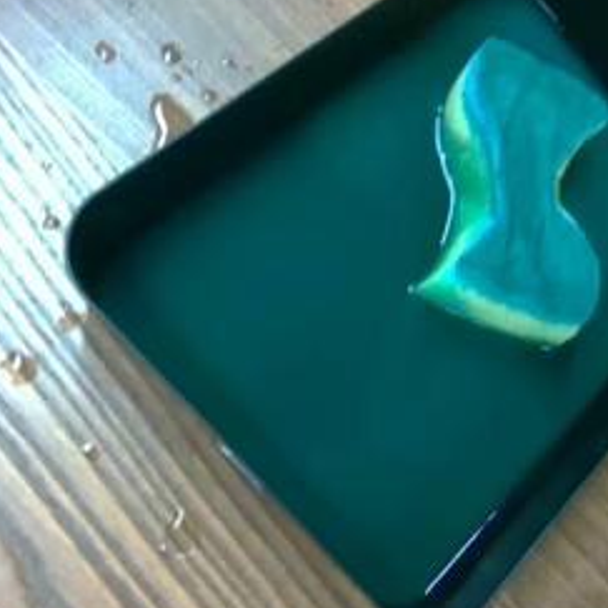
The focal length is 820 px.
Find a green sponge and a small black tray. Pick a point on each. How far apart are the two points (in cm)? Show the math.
Green sponge: at (511, 278), depth ≈ 31.6 cm
Small black tray: at (138, 223), depth ≈ 28.6 cm
Difference across the image ≈ 13.5 cm
Depth difference = 31.6 - 28.6 = 3.0 cm
Total distance = √(difference across the image² + depth difference²) = √(13.5² + 3.0²) = 13.8 cm
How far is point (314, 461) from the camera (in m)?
0.30
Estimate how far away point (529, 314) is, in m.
0.32
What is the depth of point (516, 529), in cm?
31.3
